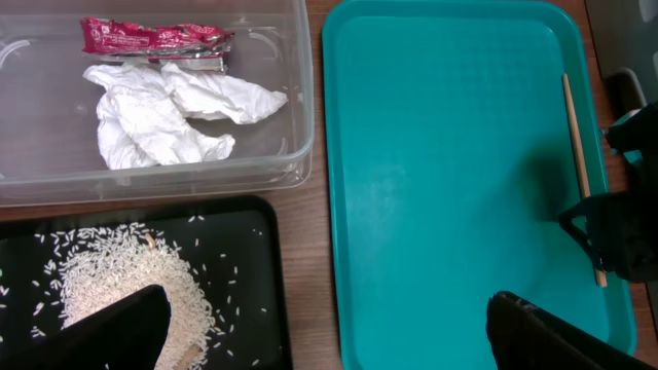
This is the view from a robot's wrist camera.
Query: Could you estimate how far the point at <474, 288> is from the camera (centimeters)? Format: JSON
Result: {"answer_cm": 33.9}
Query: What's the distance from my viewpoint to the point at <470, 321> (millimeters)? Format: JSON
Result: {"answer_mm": 333}
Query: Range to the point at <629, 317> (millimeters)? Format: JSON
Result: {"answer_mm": 337}
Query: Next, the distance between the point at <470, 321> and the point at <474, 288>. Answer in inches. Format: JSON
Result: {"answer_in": 1.3}
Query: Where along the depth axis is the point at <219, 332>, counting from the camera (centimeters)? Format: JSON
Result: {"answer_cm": 30.7}
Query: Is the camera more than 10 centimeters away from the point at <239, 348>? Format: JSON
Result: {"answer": true}
